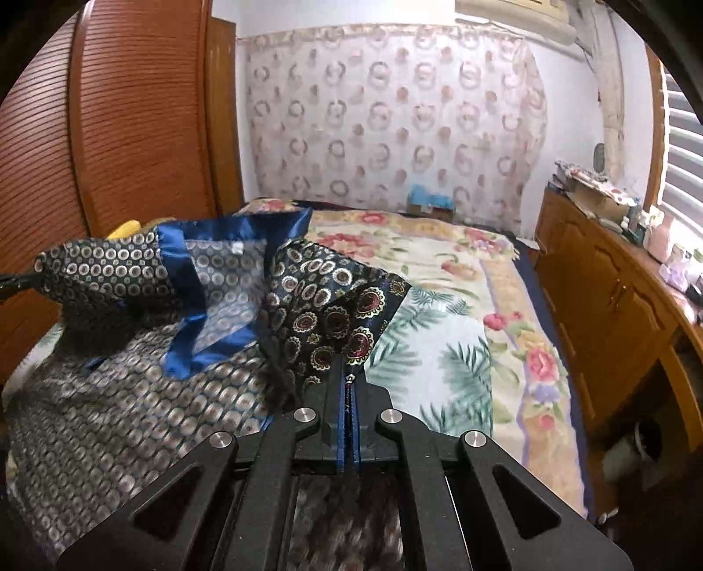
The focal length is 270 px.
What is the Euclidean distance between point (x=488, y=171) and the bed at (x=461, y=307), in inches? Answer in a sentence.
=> That's roughly 52.8 in.
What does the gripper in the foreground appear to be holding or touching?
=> Dark patterned fabric
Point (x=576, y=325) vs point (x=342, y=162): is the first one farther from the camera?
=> no
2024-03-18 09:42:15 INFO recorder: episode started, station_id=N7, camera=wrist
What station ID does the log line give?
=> N7
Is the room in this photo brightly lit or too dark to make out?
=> Bright enough to see clearly
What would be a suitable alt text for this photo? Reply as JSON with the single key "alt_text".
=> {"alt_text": "A gripper in front of a bedroom bed with floral bedding and dark patterned fabric, with wooden furniture on both sides"}
